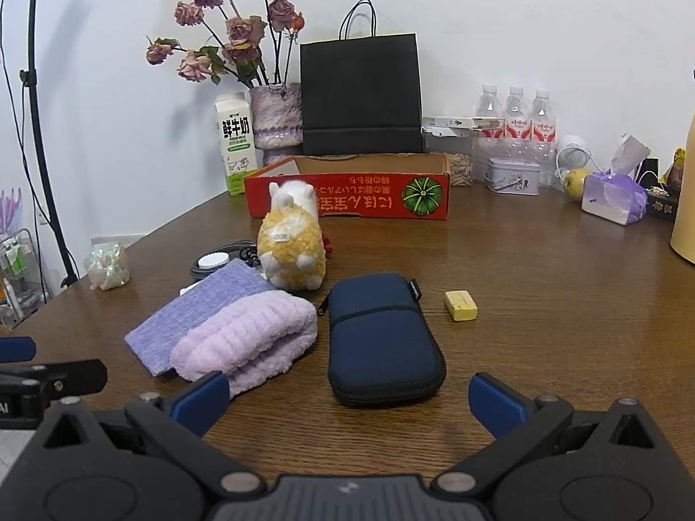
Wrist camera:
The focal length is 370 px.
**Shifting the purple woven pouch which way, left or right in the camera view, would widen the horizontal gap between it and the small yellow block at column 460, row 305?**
Left.

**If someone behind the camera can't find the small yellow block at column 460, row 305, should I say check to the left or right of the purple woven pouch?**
Right.

